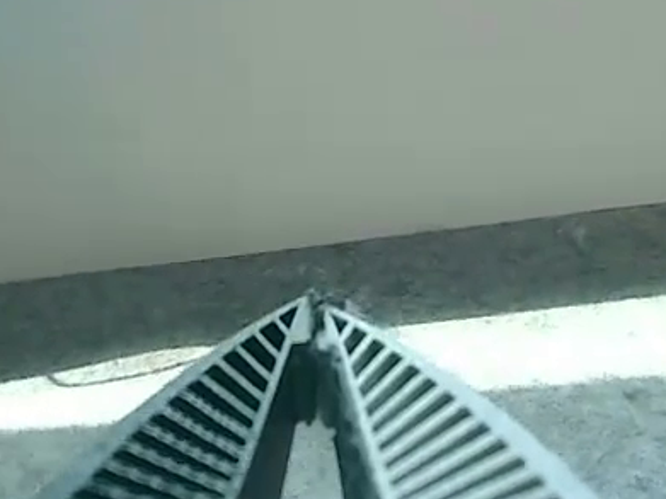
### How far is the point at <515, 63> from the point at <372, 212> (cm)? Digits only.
13.3

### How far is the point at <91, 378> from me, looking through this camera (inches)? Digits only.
17.0

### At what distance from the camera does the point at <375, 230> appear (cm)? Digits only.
51.6

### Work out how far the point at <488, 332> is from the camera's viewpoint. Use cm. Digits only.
41.2

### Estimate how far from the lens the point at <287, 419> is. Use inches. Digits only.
4.6

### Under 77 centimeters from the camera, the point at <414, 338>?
Yes

